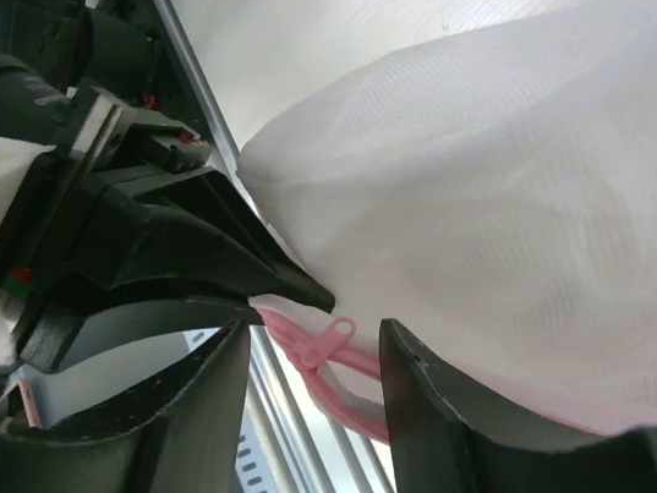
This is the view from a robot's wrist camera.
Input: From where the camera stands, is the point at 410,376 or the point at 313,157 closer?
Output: point at 410,376
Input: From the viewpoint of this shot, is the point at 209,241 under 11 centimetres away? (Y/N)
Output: N
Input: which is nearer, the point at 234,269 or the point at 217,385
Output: point at 217,385
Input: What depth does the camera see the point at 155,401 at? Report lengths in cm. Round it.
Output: 8
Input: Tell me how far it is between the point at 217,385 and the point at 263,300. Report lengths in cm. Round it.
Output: 8
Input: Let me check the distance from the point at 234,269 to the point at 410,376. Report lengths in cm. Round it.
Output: 8
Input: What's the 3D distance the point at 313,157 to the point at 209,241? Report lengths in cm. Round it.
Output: 5
